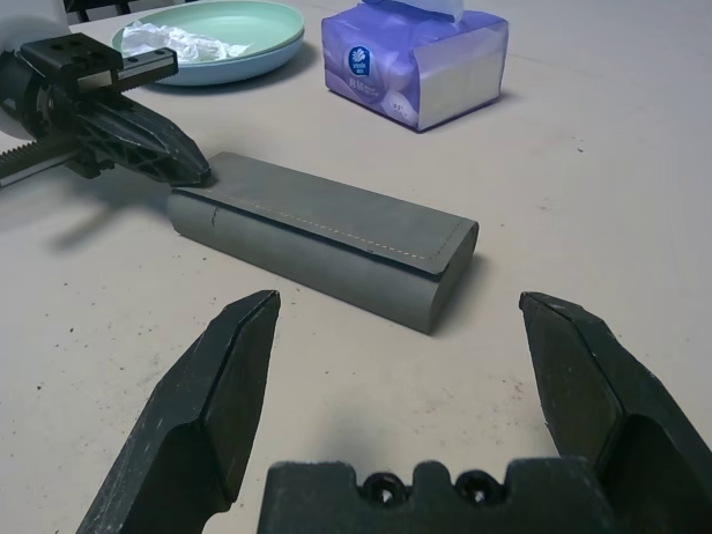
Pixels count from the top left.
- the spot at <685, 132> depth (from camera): 33 cm
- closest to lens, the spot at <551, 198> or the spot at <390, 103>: The spot at <551, 198>
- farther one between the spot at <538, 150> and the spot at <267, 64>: The spot at <267, 64>
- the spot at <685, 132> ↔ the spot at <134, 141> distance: 37 cm
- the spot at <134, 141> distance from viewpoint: 22 cm
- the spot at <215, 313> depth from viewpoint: 20 cm
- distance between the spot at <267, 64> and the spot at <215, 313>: 29 cm
